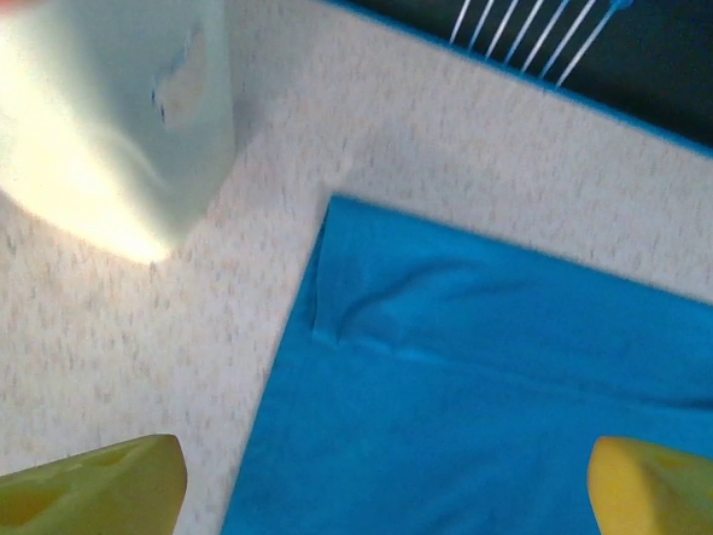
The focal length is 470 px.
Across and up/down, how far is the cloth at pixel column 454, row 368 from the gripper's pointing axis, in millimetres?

48 millimetres right, 124 millimetres down.

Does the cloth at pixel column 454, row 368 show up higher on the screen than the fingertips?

Yes.

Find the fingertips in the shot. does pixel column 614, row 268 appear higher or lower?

Higher.

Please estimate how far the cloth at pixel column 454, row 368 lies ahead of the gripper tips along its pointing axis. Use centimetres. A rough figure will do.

Roughly 20 centimetres.

